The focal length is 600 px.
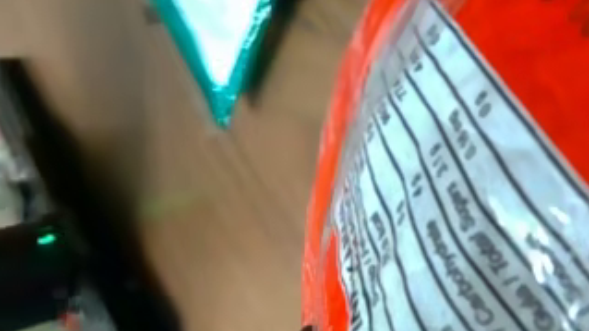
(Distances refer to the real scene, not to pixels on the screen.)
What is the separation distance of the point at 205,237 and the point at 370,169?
23.7 cm

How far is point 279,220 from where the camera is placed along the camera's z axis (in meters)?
0.245

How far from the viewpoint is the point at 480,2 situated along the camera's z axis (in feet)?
0.200

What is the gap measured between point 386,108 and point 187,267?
0.266 m

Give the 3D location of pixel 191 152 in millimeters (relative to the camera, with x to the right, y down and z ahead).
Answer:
(-49, -6, 301)

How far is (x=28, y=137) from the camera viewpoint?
0.448m

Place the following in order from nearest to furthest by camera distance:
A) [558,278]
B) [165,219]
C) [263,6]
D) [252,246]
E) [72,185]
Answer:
[558,278] < [263,6] < [252,246] < [165,219] < [72,185]

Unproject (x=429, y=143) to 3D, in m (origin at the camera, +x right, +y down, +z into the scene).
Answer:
(0.015, -0.002, 0.063)

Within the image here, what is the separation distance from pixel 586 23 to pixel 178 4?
22.5cm

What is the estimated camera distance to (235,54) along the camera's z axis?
0.741 ft

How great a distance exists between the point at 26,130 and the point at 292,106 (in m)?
0.293

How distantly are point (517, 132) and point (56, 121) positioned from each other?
0.455m

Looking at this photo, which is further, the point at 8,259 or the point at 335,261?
the point at 8,259

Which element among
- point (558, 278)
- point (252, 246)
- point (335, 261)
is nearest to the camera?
point (558, 278)

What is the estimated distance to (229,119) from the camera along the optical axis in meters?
0.265

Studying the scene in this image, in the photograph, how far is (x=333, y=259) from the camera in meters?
0.080

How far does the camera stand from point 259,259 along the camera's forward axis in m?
0.263

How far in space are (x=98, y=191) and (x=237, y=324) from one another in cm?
17.1

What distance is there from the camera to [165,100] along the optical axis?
316 mm

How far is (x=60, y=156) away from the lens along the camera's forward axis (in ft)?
1.442

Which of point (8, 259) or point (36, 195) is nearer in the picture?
point (8, 259)

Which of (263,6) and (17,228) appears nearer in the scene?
(263,6)

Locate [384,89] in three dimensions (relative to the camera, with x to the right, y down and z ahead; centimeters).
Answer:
(1.1, -0.9, 7.1)
